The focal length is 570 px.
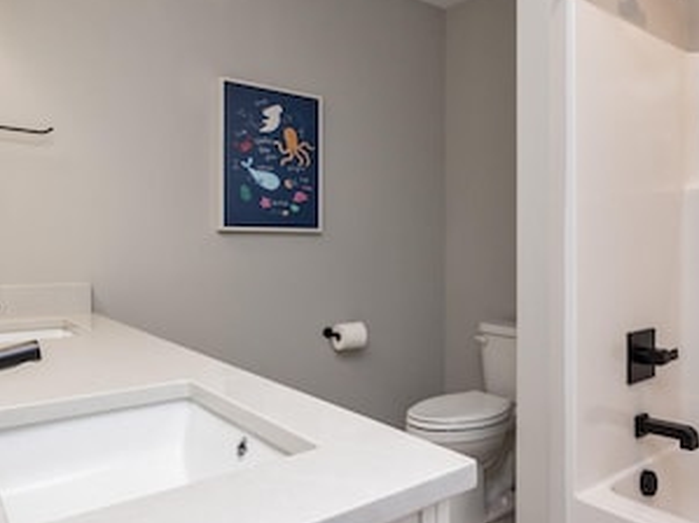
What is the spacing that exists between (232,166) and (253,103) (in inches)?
10.3

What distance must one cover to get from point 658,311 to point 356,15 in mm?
1784

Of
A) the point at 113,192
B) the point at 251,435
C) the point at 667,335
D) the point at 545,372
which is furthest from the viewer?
the point at 113,192

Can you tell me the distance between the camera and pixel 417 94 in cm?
274

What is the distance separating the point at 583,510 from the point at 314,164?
5.36ft

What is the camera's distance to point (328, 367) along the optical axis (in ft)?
8.17

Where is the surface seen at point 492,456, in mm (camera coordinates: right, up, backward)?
(553, -733, -2092)

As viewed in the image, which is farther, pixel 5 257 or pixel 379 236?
pixel 379 236

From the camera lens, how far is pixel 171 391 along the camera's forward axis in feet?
3.41

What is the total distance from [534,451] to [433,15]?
2.18 metres

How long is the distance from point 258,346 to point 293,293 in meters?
0.25

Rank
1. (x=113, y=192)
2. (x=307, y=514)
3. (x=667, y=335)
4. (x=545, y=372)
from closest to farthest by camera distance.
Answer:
(x=307, y=514) → (x=545, y=372) → (x=667, y=335) → (x=113, y=192)

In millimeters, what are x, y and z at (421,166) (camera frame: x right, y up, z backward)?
(379, 460, -2751)

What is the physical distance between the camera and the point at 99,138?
2044mm

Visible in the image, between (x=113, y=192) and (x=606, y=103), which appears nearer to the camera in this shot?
(x=606, y=103)

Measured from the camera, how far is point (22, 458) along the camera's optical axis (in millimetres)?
924

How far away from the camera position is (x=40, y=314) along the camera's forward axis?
1923 millimetres

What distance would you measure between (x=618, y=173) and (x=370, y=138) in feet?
4.21

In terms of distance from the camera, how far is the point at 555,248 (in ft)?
4.64

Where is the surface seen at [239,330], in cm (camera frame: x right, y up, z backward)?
(-39, -26, -230)

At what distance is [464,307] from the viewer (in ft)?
8.90

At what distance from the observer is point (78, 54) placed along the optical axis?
6.58 feet

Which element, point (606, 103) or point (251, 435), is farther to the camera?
point (606, 103)
